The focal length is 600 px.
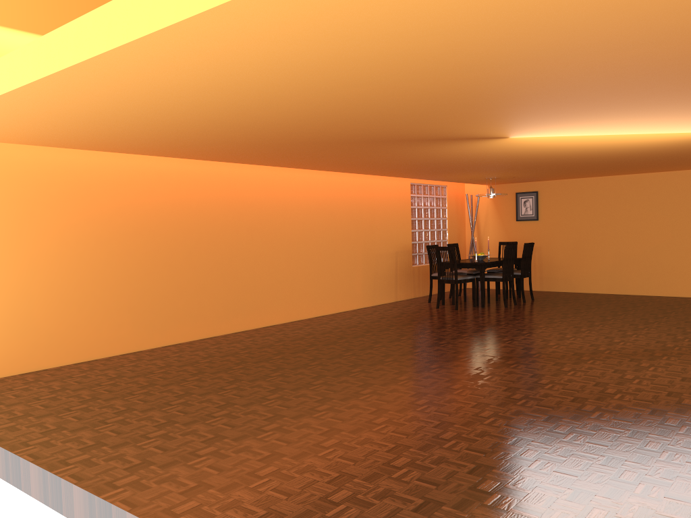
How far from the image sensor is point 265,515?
2.20 m

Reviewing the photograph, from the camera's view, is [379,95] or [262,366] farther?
[262,366]

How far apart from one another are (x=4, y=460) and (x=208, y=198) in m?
3.44

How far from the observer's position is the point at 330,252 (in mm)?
7462

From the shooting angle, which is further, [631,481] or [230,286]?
[230,286]

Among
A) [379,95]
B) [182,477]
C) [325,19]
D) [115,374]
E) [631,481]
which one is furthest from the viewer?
[115,374]

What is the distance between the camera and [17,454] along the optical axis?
2.90m

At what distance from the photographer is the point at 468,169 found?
706cm

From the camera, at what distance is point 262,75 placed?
2577mm

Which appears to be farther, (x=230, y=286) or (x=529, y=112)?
(x=230, y=286)

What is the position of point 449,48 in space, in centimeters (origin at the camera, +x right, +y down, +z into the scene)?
(40, -80, 227)

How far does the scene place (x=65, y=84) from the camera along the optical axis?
2628 mm

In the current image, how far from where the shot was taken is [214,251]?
6.07m

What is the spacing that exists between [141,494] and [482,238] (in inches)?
326

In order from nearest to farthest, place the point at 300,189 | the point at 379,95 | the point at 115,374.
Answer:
the point at 379,95 → the point at 115,374 → the point at 300,189

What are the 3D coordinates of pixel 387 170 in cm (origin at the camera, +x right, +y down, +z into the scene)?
(48, -102, 686)

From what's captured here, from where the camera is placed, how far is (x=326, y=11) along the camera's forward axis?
184cm

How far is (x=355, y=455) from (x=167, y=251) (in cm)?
351

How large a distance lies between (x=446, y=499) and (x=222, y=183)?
453cm

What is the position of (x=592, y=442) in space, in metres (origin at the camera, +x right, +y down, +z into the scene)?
(1.17, 0.87, 2.83)

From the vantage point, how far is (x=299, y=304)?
23.1 ft

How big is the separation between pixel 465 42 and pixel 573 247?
7.50 m

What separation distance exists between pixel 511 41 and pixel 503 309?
18.3ft
